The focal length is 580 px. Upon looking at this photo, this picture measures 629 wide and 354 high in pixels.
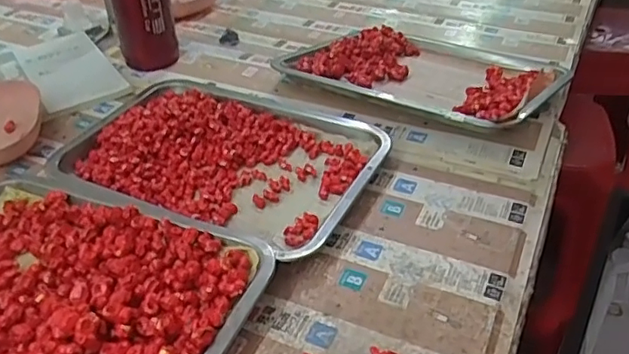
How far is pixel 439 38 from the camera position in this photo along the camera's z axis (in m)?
0.87

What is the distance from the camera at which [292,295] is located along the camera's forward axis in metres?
0.46

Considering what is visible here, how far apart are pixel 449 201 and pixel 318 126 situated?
17.1cm

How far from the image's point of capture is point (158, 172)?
573 mm

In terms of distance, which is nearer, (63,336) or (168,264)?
(63,336)

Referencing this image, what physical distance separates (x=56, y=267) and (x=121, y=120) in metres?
0.21

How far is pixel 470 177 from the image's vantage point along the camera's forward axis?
1.861 ft

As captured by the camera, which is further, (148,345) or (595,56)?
(595,56)

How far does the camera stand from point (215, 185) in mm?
560

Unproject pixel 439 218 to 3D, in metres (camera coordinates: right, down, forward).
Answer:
(0.113, 0.038, 0.521)

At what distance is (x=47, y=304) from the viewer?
16.77 inches

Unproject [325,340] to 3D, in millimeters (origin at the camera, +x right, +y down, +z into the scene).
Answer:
(8, 120, 424)

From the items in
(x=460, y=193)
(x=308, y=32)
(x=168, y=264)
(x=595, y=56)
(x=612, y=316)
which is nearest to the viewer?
(x=168, y=264)

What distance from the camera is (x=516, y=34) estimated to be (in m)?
0.88

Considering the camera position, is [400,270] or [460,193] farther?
[460,193]

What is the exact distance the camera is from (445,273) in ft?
1.54

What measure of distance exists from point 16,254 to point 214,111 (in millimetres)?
242

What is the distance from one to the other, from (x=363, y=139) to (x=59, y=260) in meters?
0.31

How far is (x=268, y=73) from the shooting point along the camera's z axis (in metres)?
0.74

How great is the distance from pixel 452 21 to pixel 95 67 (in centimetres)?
54.8

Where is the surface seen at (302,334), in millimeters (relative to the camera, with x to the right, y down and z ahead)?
(-9, 117, 429)

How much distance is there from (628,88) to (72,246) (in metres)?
1.27

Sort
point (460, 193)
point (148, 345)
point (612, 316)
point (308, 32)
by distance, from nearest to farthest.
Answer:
point (148, 345), point (460, 193), point (612, 316), point (308, 32)
